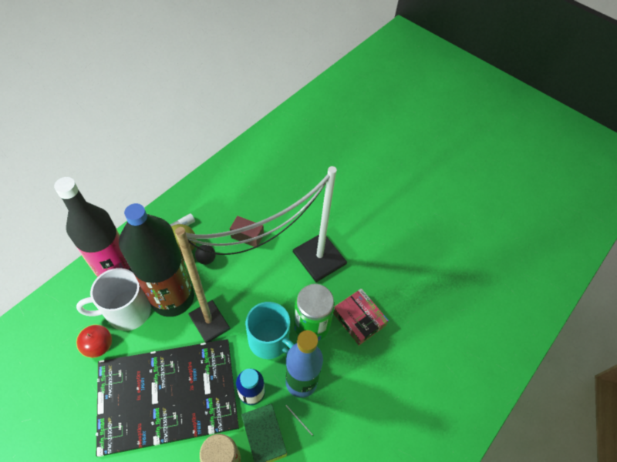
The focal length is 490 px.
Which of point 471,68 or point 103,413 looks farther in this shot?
point 471,68

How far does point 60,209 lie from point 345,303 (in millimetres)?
1308

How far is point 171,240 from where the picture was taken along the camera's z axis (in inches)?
31.65

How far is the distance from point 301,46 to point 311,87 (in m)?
1.14

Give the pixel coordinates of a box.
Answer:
[247,234]

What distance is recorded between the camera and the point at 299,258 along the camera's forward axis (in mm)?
1051

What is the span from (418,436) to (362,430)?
0.10m

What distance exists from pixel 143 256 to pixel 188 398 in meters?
0.29

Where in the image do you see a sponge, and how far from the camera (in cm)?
[264, 434], 83.8 cm

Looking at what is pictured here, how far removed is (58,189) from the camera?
0.77 meters

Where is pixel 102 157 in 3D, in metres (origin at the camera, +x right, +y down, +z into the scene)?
(-0.814, -0.292, 1.953)

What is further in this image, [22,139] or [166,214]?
[22,139]

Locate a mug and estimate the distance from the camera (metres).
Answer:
(268, 329), 0.974 metres

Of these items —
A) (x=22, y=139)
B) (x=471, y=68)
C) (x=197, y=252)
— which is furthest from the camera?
(x=22, y=139)

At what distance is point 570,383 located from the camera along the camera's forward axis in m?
1.57

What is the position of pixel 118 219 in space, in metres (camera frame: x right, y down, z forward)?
(-0.696, -0.041, 1.804)

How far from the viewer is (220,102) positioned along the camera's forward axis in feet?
7.03

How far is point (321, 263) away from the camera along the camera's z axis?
104.5 cm

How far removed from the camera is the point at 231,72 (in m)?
2.25

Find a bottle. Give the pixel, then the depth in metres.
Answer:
[304, 365], 0.775 metres

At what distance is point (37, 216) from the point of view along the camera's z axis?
5.885ft
